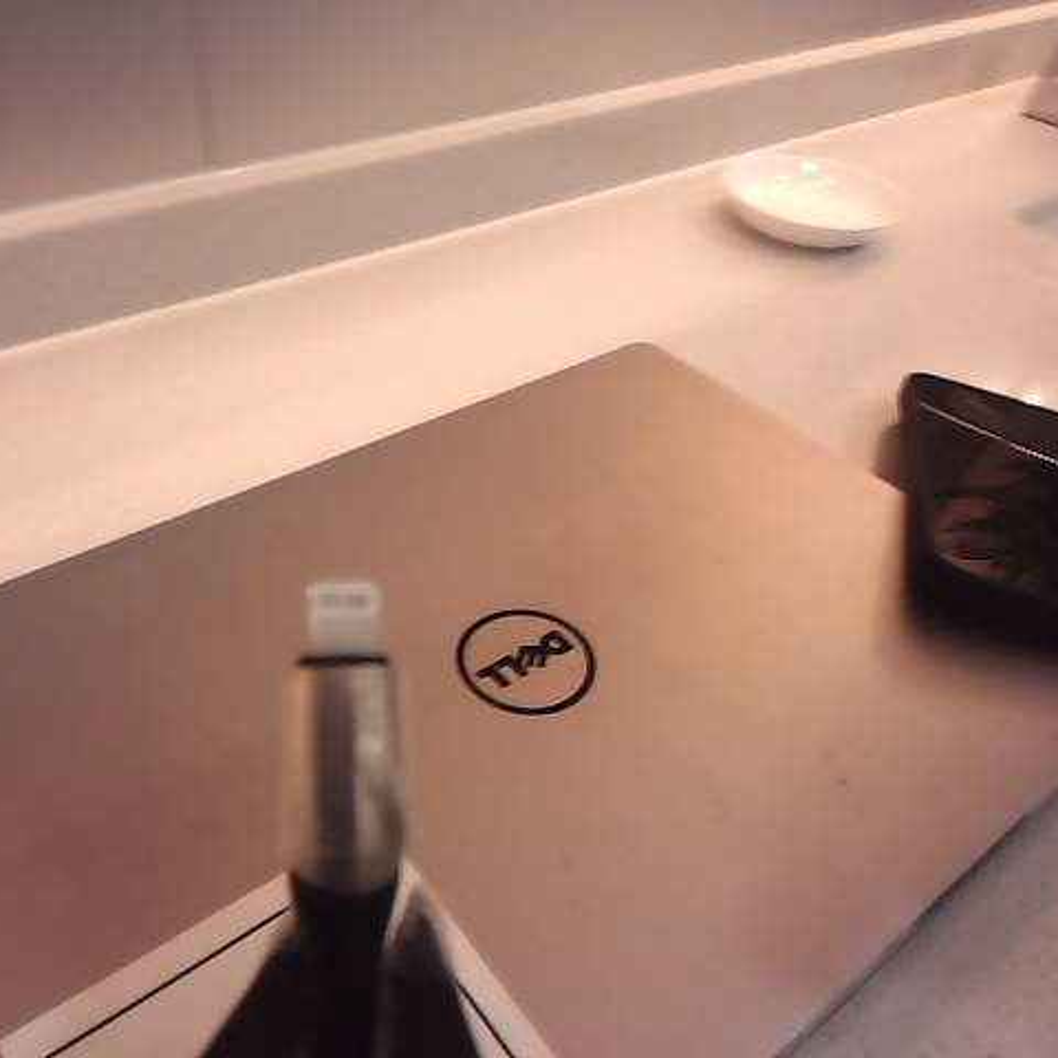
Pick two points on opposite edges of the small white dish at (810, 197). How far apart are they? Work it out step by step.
Real size ≈ 9.7 cm
Edges: (728, 193), (892, 209)
Size in pixels = √((892 - 728)² + (209 - 193)²) = 165 px
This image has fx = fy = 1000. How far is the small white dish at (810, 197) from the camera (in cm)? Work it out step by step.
Distance from the camera = focal length · real size / size in pixels = 1000 · 9.7 / 165 = 58.8 cm
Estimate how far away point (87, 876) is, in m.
0.23
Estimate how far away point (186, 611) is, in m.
0.29
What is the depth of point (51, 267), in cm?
42.4
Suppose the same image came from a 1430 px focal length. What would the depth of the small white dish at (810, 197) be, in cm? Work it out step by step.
Distance from the camera = focal length · real size / size in pixels = 1430 · 9.7 / 165 = 84.1 cm
